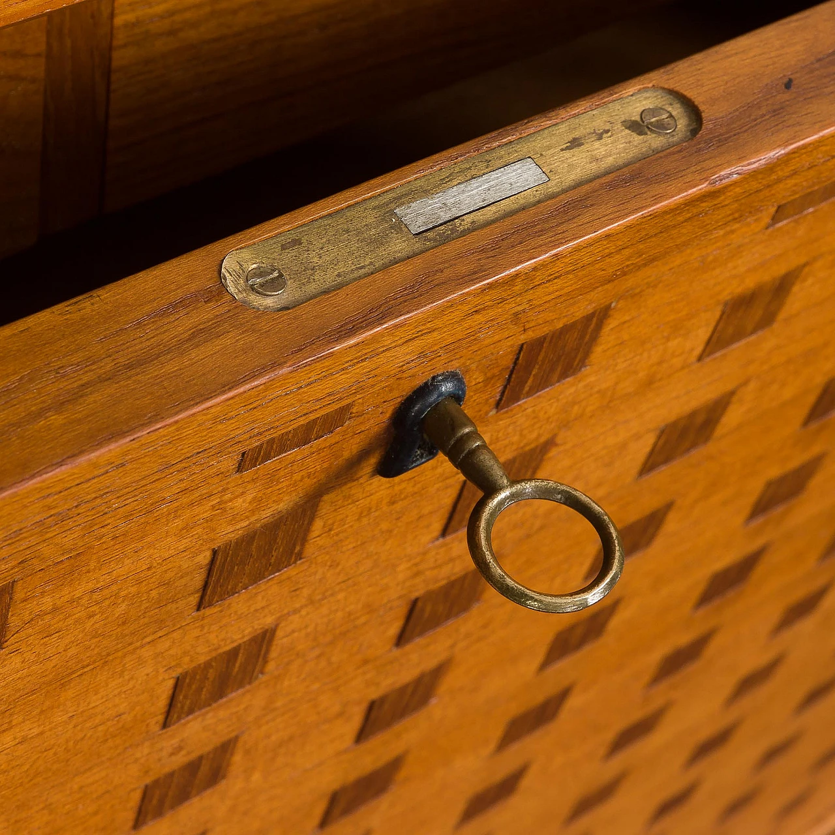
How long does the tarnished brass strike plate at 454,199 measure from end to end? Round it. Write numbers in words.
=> Seven centimetres
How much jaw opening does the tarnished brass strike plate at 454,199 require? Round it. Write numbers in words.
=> One centimetre
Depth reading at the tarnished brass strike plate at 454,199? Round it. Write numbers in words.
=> Twenty-five centimetres
